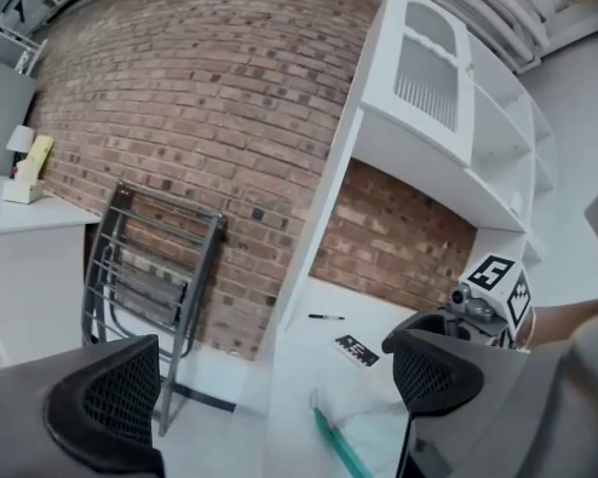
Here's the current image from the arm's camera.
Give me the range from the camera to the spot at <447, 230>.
71.9 cm.
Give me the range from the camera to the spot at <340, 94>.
61.5 cm.
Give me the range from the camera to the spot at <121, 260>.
58.6 cm.
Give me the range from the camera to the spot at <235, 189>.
62.5 cm.
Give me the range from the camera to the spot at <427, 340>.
8.0 cm.
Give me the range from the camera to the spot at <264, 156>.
62.0 cm.
